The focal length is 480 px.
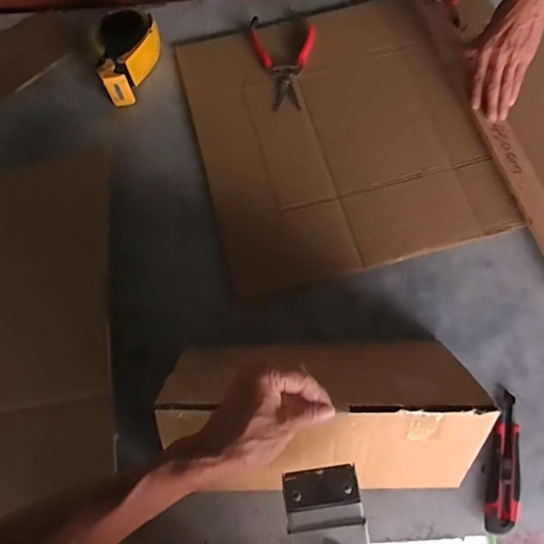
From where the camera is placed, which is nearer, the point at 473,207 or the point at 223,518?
the point at 223,518

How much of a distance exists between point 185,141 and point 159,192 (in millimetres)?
108

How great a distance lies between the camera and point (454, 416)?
494 mm

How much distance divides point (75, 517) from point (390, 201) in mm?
585

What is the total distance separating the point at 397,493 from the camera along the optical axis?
2.038ft

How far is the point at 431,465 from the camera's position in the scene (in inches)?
22.79

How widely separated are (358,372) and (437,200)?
0.326 metres

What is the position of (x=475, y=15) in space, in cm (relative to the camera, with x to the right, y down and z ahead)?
(34.5, -43.6, 80.4)

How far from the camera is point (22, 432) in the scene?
0.642 metres

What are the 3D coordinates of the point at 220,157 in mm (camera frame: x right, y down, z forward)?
(-85, -189, 785)

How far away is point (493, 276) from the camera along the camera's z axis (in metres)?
0.705

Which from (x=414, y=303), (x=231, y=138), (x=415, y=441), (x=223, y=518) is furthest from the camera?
(x=231, y=138)

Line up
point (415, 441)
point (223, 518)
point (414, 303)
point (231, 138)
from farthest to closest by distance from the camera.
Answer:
1. point (231, 138)
2. point (414, 303)
3. point (223, 518)
4. point (415, 441)

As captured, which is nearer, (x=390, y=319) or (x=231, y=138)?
(x=390, y=319)

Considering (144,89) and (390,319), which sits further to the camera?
(144,89)

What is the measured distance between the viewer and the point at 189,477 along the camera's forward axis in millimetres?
386

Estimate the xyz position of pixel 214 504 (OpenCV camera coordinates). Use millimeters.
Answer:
(-75, 301, 620)

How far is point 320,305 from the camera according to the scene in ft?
2.351

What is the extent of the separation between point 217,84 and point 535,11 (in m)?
0.506

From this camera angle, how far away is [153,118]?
81.2 centimetres

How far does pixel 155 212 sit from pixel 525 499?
0.655 metres

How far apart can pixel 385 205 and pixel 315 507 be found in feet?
1.536

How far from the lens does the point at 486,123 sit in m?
0.775
